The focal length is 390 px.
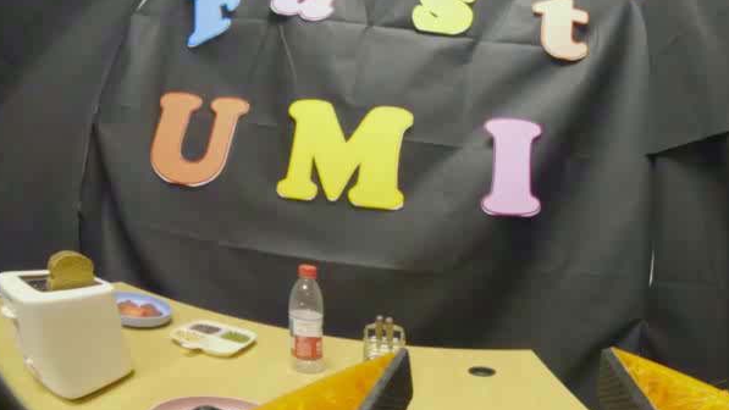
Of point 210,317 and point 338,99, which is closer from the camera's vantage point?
point 210,317

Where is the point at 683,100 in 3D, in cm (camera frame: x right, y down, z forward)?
(84.5, -33.4, 77.6)

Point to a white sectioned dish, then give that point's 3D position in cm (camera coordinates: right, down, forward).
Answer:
(214, 337), at (-36.0, 31.9, 76.7)

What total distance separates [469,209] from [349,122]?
0.440 metres

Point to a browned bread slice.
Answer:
[70, 269]

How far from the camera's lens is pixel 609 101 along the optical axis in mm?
986

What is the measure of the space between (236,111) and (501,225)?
880mm

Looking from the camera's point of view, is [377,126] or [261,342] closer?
[261,342]

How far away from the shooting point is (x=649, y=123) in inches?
37.41

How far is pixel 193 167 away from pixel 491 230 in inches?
36.12

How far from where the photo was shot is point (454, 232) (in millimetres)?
1039

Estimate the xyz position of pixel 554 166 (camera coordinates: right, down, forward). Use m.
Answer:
(0.528, -0.123, 1.002)

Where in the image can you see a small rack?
(384, 337)

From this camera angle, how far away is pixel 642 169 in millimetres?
924

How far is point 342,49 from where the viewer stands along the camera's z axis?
1129mm

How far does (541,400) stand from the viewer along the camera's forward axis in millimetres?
518

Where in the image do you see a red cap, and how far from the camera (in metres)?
(309,272), 0.710 metres

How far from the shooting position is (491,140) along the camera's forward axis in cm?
104.7

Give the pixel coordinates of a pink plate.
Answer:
[188,408]

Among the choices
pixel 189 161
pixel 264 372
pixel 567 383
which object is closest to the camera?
pixel 264 372

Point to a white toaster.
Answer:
[65,333]

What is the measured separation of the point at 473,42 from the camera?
1095 mm

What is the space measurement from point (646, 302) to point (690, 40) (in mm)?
912
